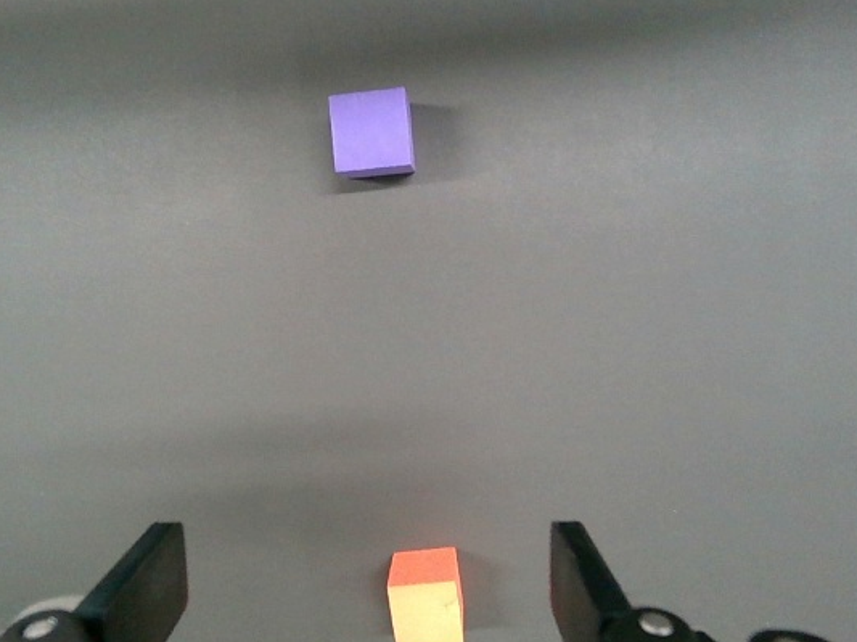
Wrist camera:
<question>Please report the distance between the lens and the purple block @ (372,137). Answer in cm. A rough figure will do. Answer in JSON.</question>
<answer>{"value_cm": 50}</answer>
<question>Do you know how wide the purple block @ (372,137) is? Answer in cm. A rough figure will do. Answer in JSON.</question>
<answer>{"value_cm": 6}</answer>
